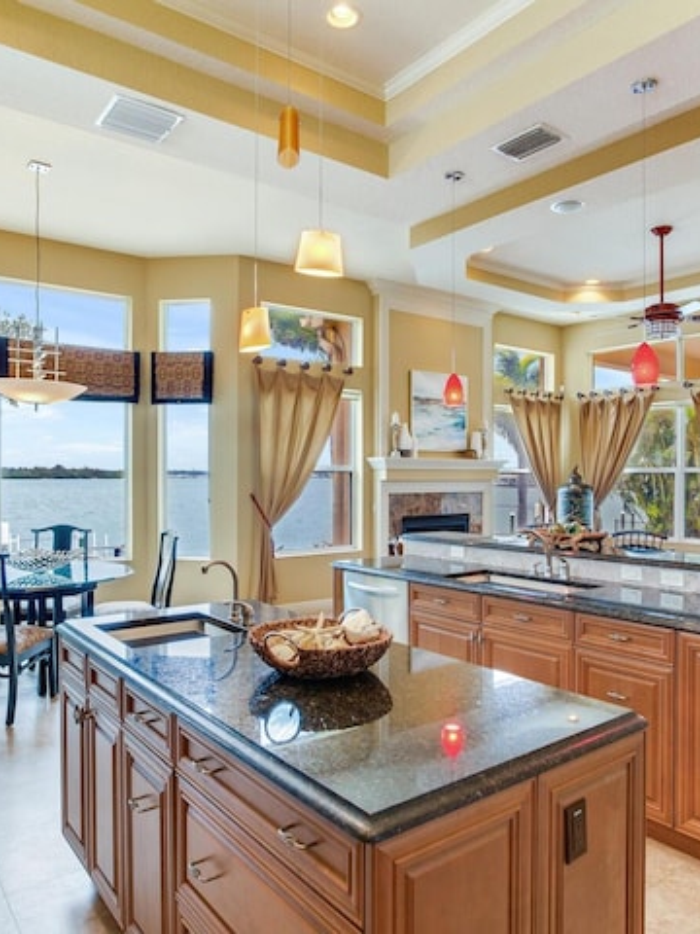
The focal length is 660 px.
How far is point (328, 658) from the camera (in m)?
1.793
